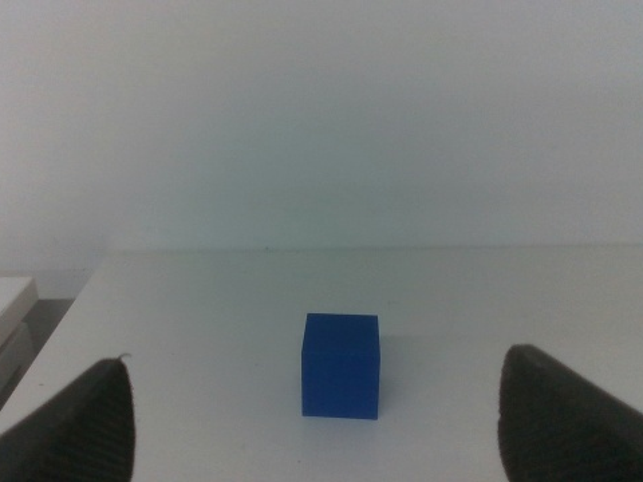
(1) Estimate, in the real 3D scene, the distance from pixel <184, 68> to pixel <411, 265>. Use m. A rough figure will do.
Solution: 0.29 metres.
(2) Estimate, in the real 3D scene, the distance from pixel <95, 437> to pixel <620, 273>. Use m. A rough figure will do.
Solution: 0.60 metres.
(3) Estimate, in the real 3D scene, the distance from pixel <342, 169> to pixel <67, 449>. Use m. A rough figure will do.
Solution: 0.54 metres.
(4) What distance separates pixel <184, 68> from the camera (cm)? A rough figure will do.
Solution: 57 centimetres.
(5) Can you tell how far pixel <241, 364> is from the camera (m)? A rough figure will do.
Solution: 0.46 metres.
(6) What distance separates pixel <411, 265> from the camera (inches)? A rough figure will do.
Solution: 24 inches.
